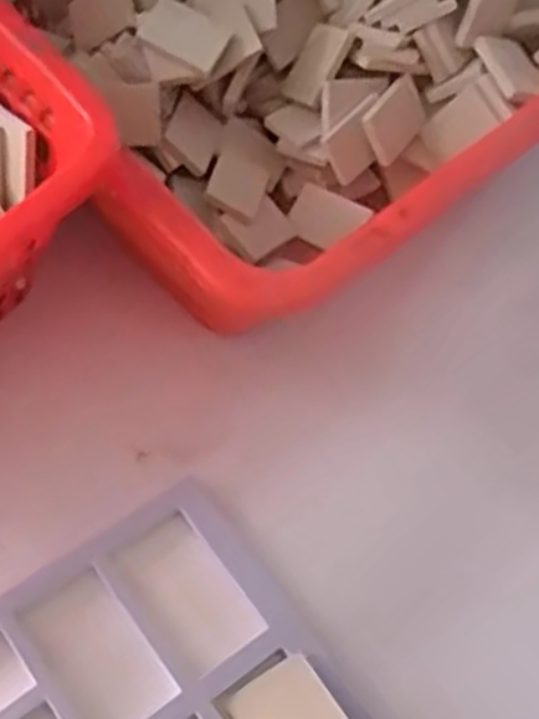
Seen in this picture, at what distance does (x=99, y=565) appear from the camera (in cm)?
53.0

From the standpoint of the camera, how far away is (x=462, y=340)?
672 mm

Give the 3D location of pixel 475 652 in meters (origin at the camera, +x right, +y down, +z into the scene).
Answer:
(0.130, 0.188, 0.592)

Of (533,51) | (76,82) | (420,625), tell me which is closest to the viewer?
(76,82)

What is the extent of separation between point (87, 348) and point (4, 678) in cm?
22.6

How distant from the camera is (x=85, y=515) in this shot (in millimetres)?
550

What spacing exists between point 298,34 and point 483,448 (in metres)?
0.319

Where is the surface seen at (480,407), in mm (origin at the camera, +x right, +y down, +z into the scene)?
(145, 35, 662)

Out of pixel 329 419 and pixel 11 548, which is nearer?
pixel 11 548

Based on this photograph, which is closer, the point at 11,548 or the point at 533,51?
the point at 11,548

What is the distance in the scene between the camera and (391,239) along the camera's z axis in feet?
1.749

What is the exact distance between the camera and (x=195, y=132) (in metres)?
0.660

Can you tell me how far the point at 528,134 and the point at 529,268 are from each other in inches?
5.63

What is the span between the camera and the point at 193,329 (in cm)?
63.0

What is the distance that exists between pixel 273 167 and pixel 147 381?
186 mm

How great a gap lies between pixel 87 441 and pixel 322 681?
206 mm

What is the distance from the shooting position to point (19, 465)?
0.559 meters

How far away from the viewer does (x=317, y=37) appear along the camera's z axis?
66.1cm

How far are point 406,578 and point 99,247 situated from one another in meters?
0.308

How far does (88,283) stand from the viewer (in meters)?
0.630

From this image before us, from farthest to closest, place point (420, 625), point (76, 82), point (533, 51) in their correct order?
point (533, 51) > point (420, 625) > point (76, 82)

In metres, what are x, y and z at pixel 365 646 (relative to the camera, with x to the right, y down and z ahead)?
(0.060, 0.183, 0.580)

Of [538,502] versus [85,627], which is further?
[538,502]
